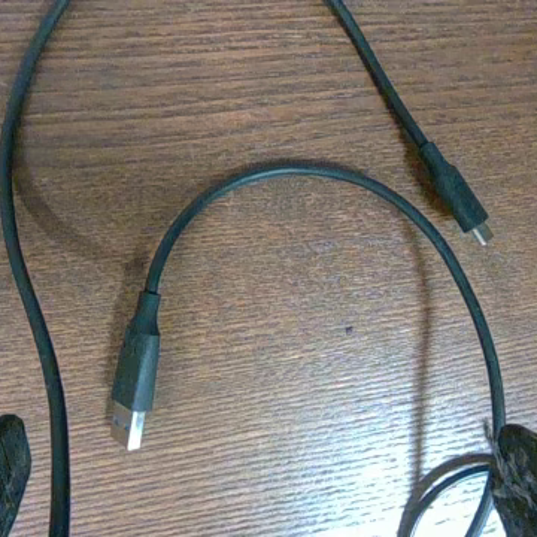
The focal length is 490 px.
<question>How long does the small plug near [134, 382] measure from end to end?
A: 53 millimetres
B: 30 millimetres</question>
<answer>A</answer>
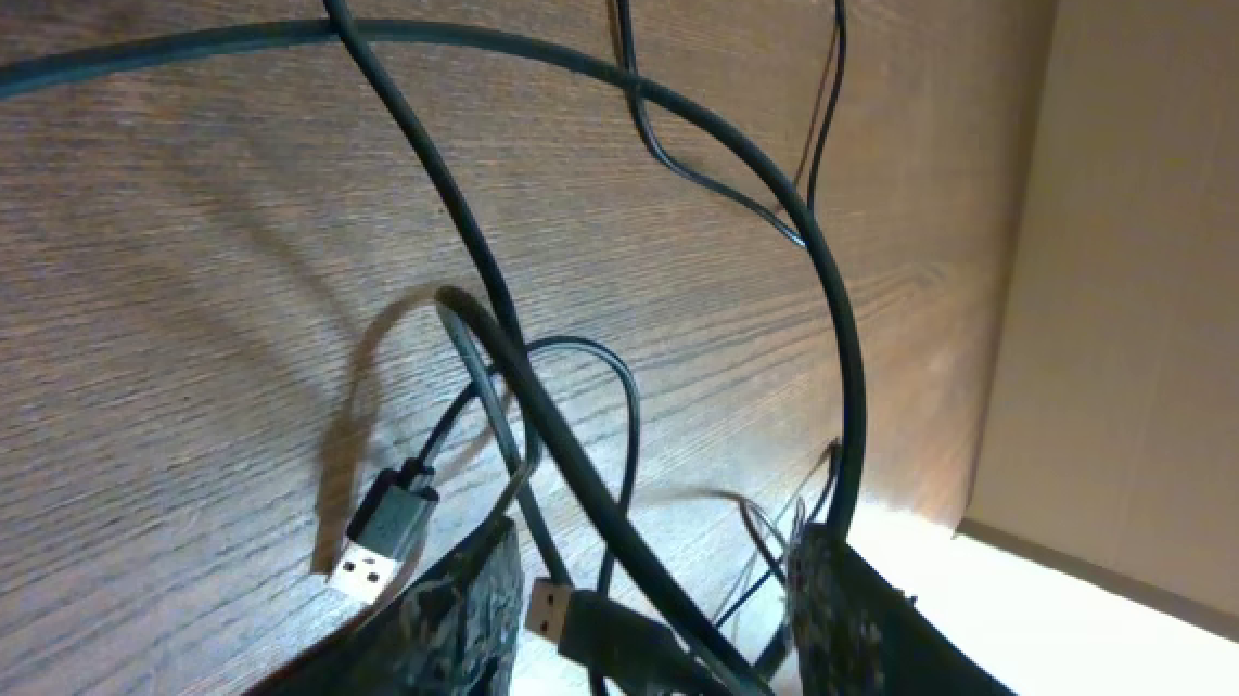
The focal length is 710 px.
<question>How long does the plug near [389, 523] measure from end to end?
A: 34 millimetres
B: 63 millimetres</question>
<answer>A</answer>
